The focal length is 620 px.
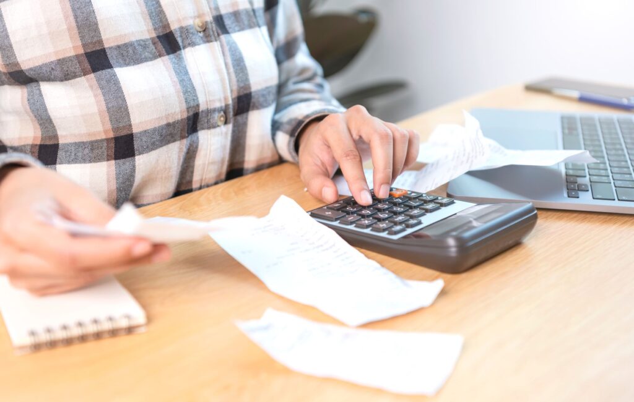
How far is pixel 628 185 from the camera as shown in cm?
64

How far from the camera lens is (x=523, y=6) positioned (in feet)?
6.10

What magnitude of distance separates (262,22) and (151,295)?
0.49 metres

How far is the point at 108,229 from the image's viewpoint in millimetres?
387

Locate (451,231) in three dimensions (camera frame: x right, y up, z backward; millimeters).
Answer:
(107, -24, -493)

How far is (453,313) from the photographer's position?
43 cm

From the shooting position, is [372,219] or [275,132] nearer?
[372,219]

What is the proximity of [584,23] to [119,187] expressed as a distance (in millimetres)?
1487

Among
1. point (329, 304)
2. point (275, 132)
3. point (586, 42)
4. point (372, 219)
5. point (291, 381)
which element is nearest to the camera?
point (291, 381)

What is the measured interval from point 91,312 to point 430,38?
1.96 metres

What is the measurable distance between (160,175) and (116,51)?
150mm

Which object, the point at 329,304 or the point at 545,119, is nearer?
the point at 329,304

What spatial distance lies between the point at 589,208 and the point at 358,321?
1.03 ft

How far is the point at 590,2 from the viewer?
5.59 ft

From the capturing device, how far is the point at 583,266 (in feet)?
1.64

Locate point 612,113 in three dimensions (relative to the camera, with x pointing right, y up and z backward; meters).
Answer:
(0.46, 0.14, -0.98)

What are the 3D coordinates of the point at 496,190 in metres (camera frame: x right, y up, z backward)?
(0.18, 0.01, -0.63)

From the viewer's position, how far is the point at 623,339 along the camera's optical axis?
0.40 metres

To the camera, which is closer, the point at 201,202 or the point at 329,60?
the point at 201,202

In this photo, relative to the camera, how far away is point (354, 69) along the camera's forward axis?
2490 millimetres

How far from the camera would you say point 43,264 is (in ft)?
1.30

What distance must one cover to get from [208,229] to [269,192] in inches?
11.6

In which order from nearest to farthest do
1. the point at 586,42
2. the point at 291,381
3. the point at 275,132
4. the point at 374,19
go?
the point at 291,381, the point at 275,132, the point at 586,42, the point at 374,19
